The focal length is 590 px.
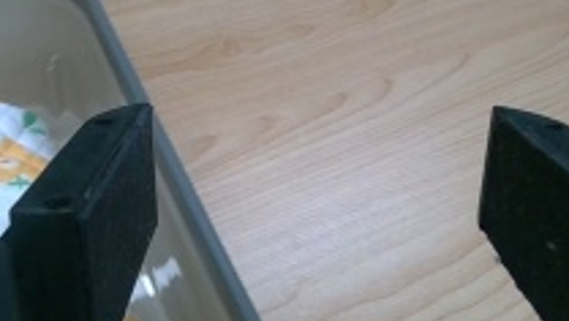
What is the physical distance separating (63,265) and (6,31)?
221 mm

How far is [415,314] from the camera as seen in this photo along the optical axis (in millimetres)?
277

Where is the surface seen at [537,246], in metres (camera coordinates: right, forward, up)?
(0.037, 0.088, -0.012)

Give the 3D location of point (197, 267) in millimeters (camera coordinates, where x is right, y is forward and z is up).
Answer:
(-28, 191, -34)

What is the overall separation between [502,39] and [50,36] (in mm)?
291

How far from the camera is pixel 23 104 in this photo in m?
0.286

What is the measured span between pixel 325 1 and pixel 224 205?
17.3 cm

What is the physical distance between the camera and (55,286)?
2.82 inches

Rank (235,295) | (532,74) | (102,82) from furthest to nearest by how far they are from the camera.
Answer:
(532,74)
(102,82)
(235,295)

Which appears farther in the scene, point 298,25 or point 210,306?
point 298,25

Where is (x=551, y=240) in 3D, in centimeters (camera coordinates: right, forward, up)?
(3.7, 8.5, -1.1)

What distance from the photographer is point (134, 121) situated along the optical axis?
0.308ft

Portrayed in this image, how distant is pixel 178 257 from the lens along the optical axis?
20.7cm

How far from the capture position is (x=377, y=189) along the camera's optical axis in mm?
313

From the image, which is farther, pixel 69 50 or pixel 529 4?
pixel 529 4

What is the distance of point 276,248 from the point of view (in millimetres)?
284

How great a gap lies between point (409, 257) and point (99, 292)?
236 millimetres

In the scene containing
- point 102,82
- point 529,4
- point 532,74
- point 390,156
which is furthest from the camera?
point 529,4

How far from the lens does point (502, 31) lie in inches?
15.96

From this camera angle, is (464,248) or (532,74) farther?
(532,74)

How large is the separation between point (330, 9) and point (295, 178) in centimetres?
13.8

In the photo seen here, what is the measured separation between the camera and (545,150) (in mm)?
85

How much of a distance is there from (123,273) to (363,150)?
25.1cm
